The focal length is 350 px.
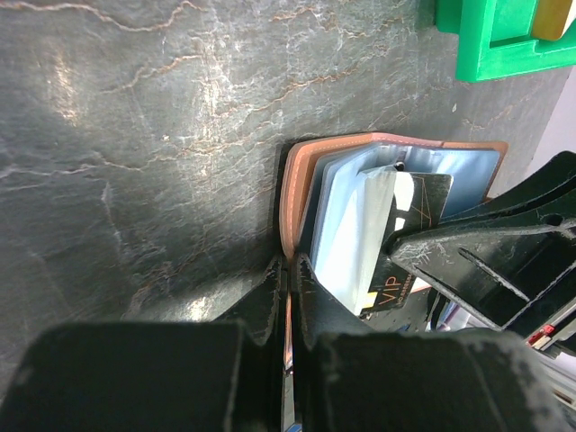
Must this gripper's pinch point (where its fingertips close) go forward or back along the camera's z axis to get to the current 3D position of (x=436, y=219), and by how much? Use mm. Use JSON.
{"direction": "forward", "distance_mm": 35}

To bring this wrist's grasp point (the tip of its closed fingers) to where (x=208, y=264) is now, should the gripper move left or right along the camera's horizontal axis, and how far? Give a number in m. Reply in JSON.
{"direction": "left", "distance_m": 0.027}

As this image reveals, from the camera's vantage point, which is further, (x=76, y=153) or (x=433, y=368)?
(x=76, y=153)

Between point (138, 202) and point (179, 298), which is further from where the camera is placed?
point (179, 298)

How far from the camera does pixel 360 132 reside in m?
0.16

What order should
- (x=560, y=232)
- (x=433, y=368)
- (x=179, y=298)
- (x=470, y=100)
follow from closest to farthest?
(x=433, y=368), (x=179, y=298), (x=560, y=232), (x=470, y=100)

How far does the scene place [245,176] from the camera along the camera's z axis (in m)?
0.12

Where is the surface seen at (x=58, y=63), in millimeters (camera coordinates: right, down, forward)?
(-47, -30, 69)

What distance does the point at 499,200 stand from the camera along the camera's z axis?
0.20 meters

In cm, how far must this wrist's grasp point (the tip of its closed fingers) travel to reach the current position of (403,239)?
6.3

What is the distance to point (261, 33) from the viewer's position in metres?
0.10

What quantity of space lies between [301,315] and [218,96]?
64 millimetres

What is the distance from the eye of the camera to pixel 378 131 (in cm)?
17.3

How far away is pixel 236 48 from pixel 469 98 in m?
0.21

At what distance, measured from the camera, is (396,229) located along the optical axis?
0.586 ft

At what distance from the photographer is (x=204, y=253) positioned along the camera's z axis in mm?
119

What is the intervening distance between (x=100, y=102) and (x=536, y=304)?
0.701 ft

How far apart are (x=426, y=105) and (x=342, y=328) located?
167 mm

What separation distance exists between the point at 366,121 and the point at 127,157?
0.11 m

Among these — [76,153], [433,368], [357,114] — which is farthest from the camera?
[357,114]

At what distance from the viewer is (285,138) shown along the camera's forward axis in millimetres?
126

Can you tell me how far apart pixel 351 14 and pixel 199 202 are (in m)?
0.09

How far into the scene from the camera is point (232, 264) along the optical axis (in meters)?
0.13

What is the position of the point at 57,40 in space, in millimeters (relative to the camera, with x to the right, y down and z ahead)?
(-46, -34, 68)

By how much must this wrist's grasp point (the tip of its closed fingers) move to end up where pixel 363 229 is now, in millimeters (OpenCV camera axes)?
(35, -14, 16)

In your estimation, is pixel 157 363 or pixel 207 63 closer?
pixel 157 363

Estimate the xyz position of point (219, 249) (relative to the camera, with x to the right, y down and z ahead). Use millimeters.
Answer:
(-26, 11, 123)
